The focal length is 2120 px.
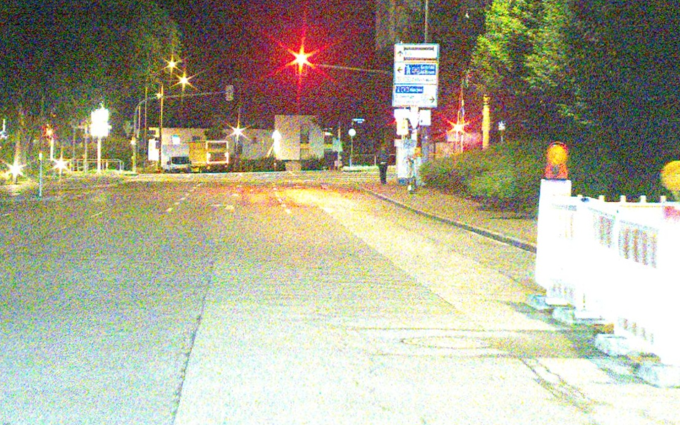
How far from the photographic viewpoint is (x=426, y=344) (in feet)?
56.7

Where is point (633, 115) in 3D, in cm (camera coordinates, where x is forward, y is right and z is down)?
(4127, 566, -186)

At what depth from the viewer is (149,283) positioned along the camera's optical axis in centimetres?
2402

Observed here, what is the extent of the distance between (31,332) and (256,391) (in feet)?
14.3

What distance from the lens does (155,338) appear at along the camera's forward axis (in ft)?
56.3

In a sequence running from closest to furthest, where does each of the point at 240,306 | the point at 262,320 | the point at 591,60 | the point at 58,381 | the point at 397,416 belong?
the point at 397,416 → the point at 58,381 → the point at 262,320 → the point at 240,306 → the point at 591,60

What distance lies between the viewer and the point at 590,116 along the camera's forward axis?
42702 millimetres

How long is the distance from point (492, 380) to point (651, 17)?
23648 millimetres

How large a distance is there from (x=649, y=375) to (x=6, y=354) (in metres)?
4.69

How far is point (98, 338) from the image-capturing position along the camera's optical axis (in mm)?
16985

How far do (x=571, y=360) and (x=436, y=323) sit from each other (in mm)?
2859

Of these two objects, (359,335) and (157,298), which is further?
(157,298)

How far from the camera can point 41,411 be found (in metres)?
12.3

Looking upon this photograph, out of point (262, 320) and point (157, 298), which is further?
point (157, 298)

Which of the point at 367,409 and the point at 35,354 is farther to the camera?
the point at 35,354

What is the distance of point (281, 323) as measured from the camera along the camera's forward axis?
18850 millimetres

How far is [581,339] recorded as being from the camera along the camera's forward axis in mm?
17913

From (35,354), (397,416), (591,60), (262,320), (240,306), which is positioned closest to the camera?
(397,416)

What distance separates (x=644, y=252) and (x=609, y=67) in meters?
24.5

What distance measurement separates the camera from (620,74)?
40395mm

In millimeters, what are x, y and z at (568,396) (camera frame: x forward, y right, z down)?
(14001, 1491, 1195)

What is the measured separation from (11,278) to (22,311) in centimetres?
491

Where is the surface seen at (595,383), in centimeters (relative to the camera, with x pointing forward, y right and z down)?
(1485, 177, 118)
